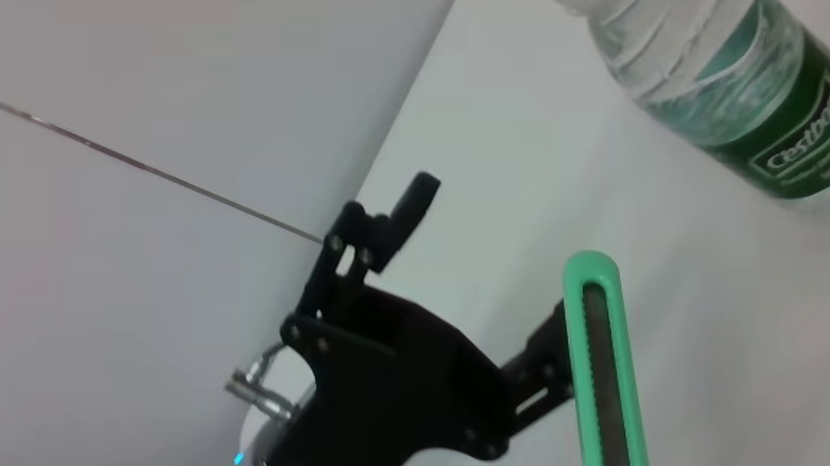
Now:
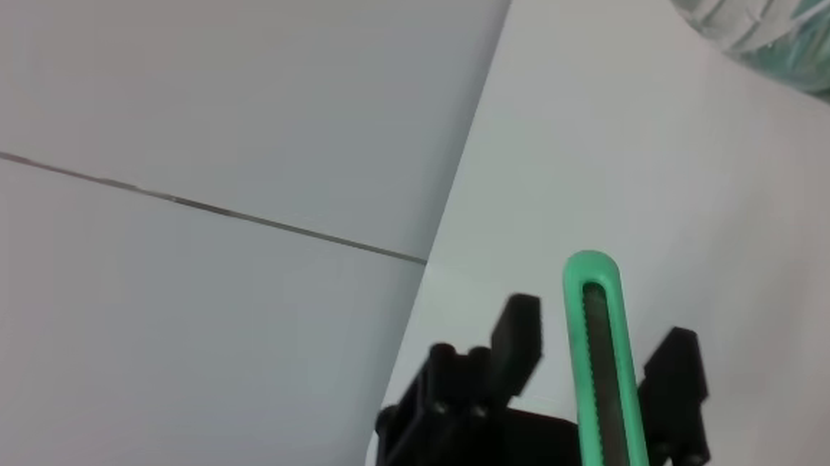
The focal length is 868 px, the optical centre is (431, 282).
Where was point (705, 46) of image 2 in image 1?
[617, 92]
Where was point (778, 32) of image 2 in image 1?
[682, 90]
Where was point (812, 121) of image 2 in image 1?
[698, 170]
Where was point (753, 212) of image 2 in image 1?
[636, 242]
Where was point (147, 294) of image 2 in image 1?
[40, 233]
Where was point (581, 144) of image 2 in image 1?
[493, 156]
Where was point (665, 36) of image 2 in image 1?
[582, 70]
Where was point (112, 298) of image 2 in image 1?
[3, 232]
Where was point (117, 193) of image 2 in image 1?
[24, 127]
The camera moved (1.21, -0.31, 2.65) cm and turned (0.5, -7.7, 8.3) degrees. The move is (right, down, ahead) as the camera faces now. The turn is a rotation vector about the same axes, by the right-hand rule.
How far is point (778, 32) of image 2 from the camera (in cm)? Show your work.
Same point in image 1: (682, 90)
Lens distortion: small
With the camera's turn undone = (682, 90) rotated by (-0.5, 7.7, -8.3) degrees = (781, 45)
Parallax in y = 45 - 32 = 13 px
Pixels from centre = 45 - 282 = -237 px
Depth = (focal length * move down - pixels from centre * move ahead) / parallax = (868 * (-0.31) - (-237) * 2.65) / 13 = (-269.08 - (-628.05)) / 13 = 358.97 / 13 = 27.6 cm
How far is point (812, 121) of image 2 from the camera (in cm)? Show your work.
Same point in image 1: (698, 170)
Lens distortion: small
With the camera's turn undone = (698, 170) rotated by (-0.5, 7.7, -8.3) degrees = (811, 124)
Parallax in y = 124 - 121 = 3 px, too small to triangulate
Depth: about 40.5 cm
